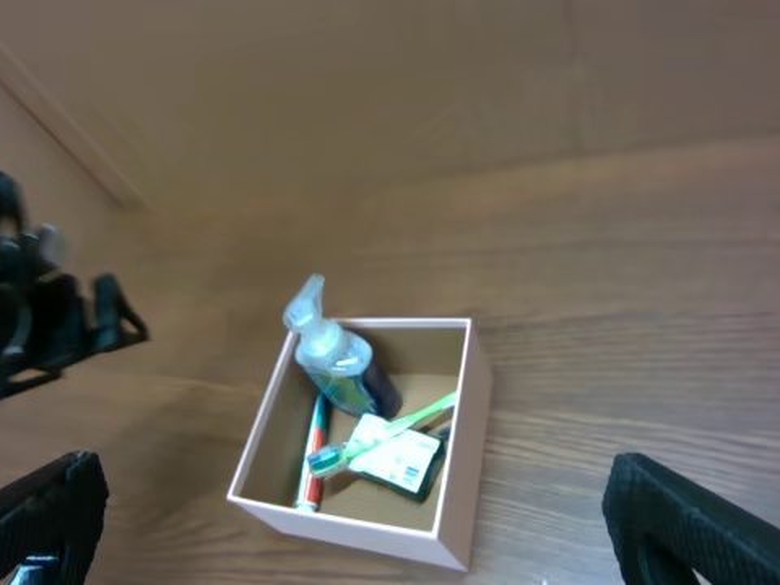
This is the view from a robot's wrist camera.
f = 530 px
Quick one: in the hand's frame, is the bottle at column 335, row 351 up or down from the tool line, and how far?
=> down 7.1 in
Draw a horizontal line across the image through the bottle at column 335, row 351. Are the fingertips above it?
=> no
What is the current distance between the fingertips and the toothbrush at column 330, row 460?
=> 16.7 in
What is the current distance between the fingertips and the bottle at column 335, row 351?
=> 15.4 in
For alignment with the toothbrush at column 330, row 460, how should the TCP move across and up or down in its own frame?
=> left 0.7 in / down 11.1 in
